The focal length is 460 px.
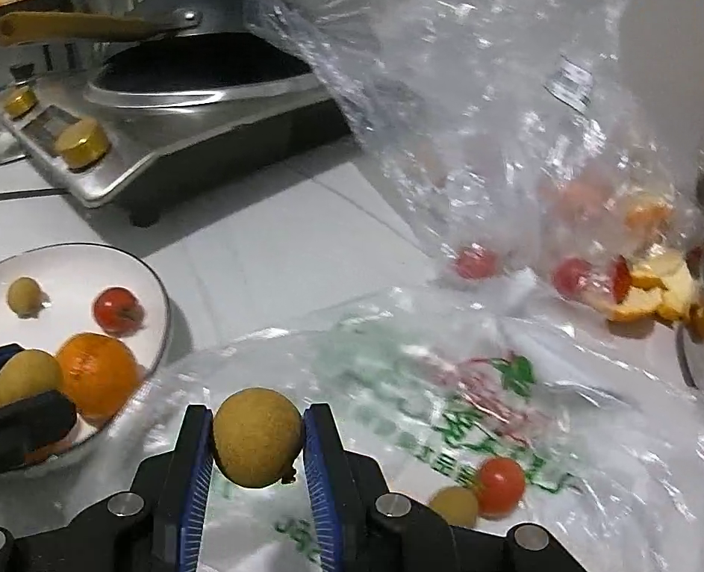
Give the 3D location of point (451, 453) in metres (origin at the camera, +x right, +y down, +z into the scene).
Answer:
(0.053, 0.084, 0.221)

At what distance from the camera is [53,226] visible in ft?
1.11

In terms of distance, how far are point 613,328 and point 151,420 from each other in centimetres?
30.9

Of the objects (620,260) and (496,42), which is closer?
(496,42)

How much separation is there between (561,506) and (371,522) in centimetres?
17.7

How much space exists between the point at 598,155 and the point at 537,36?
8.7 cm

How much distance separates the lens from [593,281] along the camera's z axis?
11.42 inches

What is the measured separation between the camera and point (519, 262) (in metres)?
0.30

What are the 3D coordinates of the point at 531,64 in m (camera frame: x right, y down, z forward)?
(0.126, -0.143, 0.264)

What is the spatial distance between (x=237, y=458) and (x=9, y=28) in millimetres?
327

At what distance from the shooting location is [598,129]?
267 millimetres

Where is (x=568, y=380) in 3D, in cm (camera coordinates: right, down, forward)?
(11.1, 4.5, 21.1)

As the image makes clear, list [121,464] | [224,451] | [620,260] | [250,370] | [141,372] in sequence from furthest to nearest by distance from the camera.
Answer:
[620,260] → [250,370] → [141,372] → [121,464] → [224,451]

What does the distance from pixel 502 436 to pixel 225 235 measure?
0.24 meters

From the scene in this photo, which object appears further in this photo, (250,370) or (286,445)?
(250,370)

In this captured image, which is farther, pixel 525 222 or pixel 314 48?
pixel 314 48

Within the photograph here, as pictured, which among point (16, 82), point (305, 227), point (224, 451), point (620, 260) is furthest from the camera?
point (16, 82)

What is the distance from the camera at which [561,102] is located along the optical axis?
0.887 ft

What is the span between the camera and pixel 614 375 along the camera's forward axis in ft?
0.66

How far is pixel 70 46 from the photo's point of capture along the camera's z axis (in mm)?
836

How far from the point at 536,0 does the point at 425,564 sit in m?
0.30

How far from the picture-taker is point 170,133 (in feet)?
0.99

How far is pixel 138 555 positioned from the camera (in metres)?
0.06
